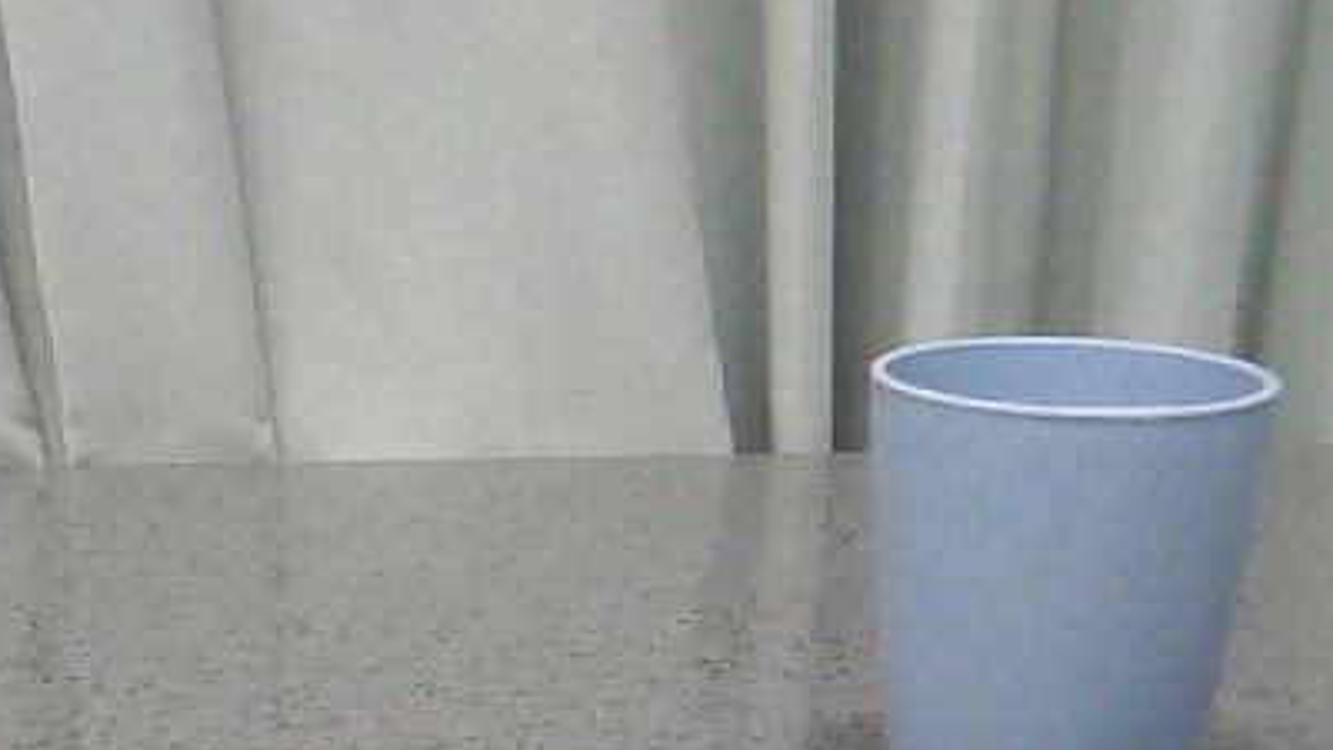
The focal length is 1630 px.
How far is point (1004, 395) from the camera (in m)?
0.37
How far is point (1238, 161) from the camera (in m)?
0.68
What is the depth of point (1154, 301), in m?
0.69
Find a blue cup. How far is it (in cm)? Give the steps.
Location: (1064, 608)
Endpoints: (874, 616), (1234, 616)
Size in pixels = 1234 - 874 = 360 px
Physical size ~ 6.9 cm
Distance from the camera = focal length * physical size / size in pixels = 1630 * 6.9 / 360 = 31.2 cm
